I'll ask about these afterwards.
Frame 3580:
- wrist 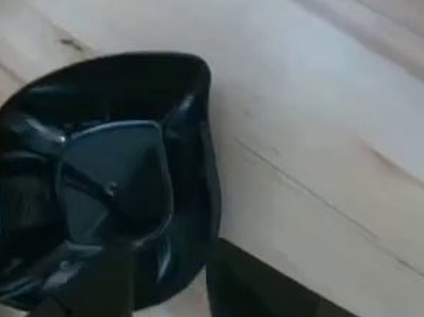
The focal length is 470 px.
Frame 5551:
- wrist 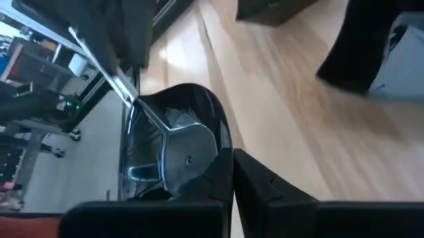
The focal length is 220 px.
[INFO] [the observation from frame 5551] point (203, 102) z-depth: 5 inches
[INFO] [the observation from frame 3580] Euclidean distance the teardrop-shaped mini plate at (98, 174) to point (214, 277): 3 inches
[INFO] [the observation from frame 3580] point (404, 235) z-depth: 6 inches
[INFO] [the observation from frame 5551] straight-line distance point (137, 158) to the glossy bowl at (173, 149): 1 inch
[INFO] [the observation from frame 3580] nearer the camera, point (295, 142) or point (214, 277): point (214, 277)
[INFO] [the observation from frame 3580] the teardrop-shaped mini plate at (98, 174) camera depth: 6 inches
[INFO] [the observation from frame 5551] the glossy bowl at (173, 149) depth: 5 inches
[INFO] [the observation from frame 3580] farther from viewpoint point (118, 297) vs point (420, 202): point (420, 202)
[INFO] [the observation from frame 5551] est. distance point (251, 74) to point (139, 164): 5 inches
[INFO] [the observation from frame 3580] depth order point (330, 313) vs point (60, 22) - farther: point (60, 22)
